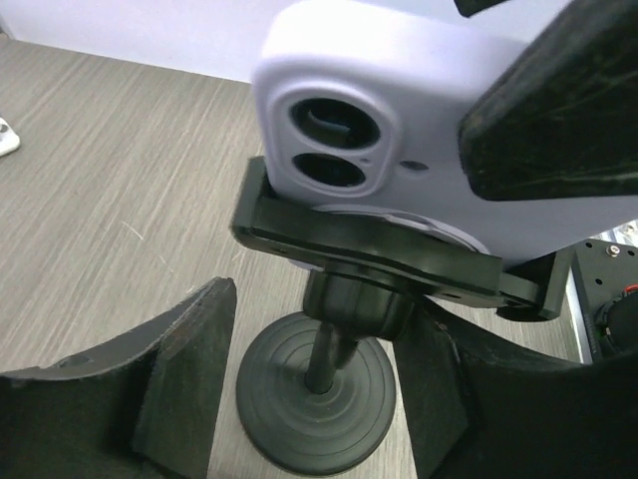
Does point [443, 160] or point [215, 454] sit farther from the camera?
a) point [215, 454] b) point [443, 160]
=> a
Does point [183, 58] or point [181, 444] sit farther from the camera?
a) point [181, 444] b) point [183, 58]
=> b
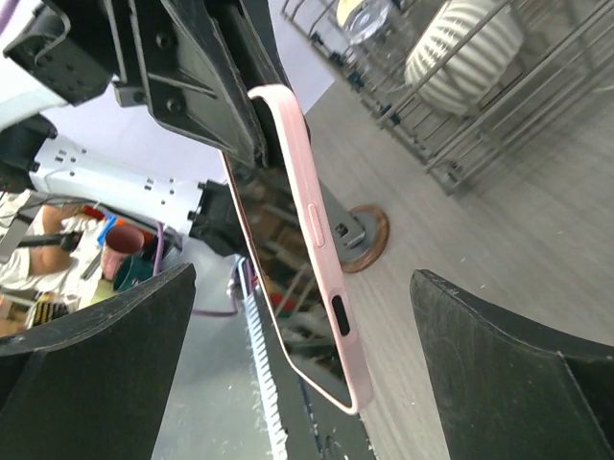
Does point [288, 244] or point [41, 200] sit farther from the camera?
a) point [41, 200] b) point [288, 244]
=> a
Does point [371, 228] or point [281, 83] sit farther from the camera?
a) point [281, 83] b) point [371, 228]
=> b
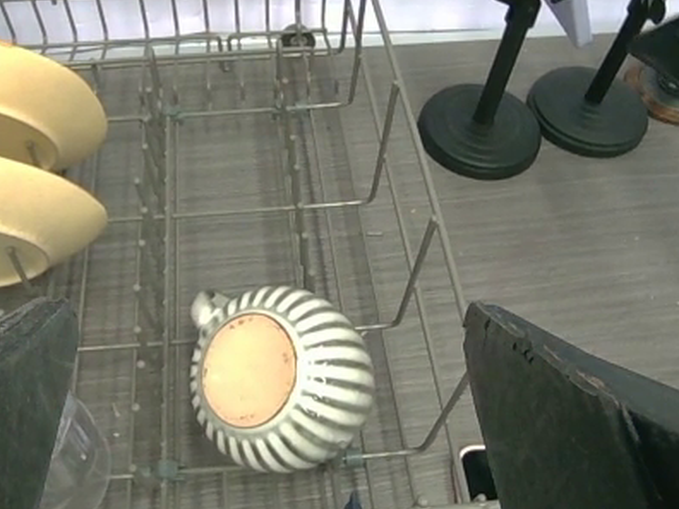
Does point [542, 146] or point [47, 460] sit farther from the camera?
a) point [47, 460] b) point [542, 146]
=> b
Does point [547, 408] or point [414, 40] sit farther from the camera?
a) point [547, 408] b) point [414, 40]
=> b
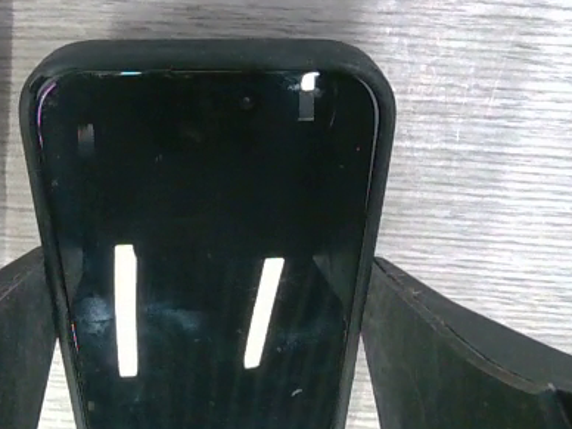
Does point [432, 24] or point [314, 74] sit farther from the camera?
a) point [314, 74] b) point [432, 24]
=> b
